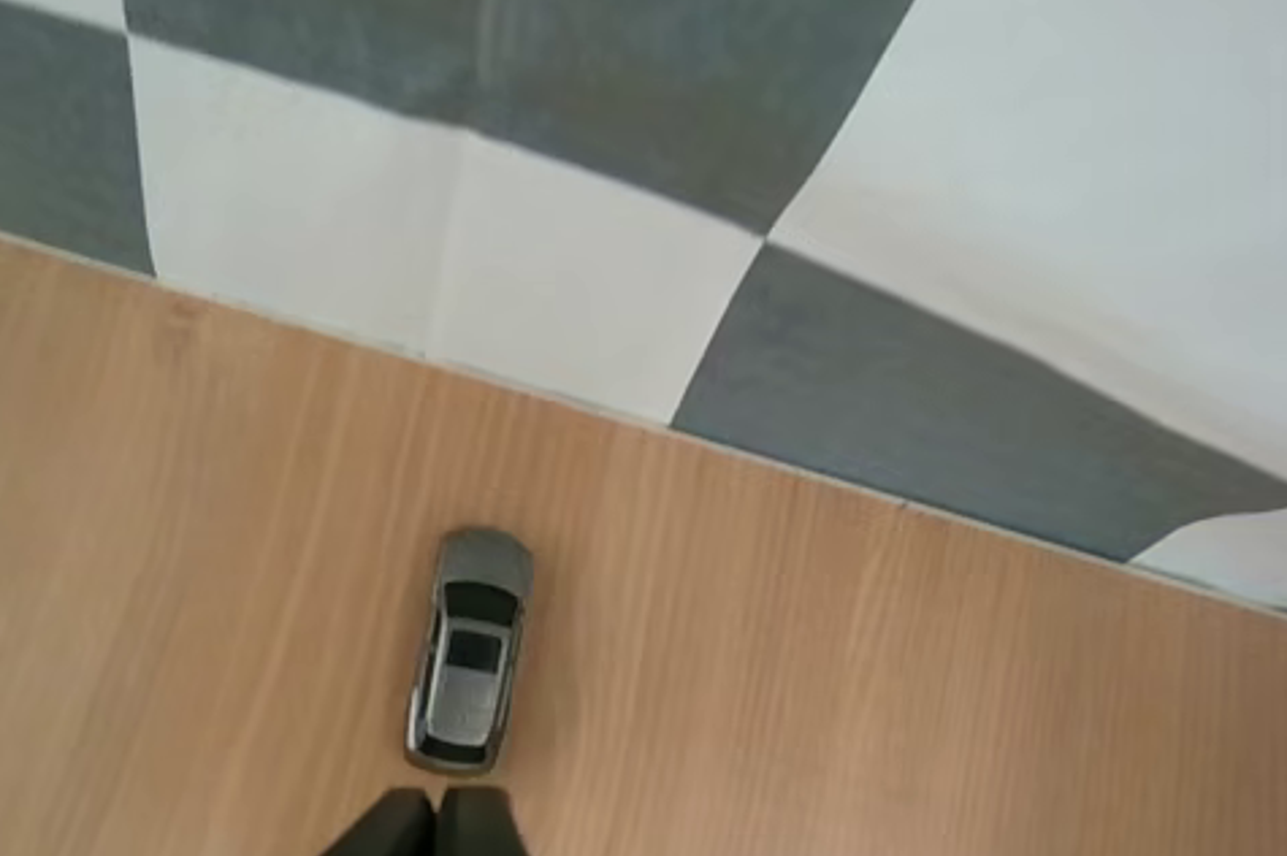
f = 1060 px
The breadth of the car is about 0.9 inches.
